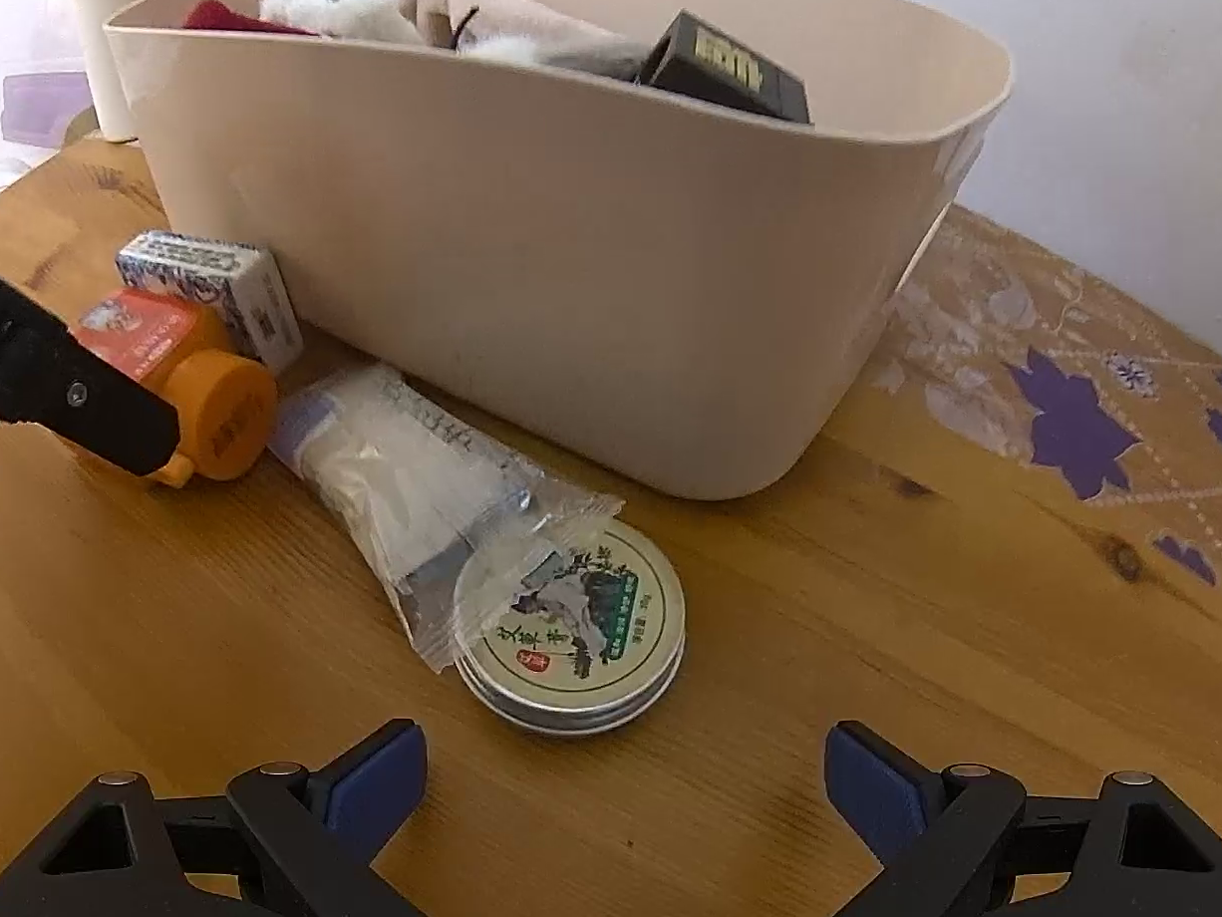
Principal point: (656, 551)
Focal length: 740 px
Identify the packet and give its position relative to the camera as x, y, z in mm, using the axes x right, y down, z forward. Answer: -58, -17, 166
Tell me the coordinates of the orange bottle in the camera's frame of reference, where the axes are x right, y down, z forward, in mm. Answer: -133, -56, 173
